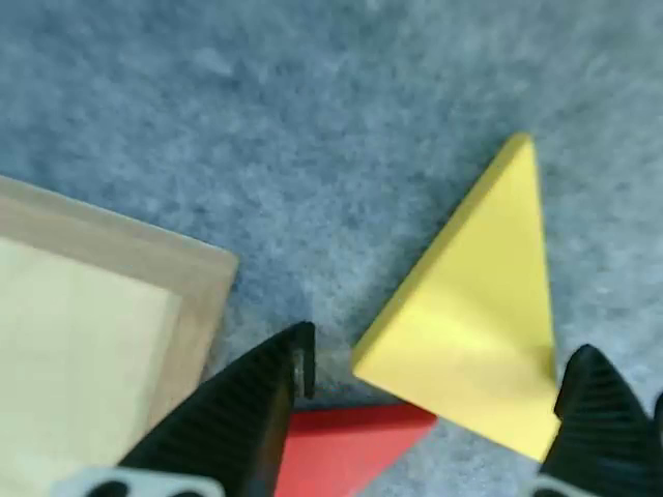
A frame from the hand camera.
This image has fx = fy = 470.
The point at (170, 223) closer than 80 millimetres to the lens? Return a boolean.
False
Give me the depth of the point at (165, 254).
About 107 millimetres.
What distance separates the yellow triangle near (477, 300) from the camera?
Close to 110 millimetres.
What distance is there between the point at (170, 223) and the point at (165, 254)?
The distance is about 9 millimetres.
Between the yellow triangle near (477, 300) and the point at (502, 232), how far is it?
It's about 18 millimetres.
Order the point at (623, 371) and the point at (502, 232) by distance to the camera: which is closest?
The point at (502, 232), it seems.
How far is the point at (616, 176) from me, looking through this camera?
103 millimetres or so.
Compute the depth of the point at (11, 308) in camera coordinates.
The point at (11, 308) sits about 118 millimetres away.
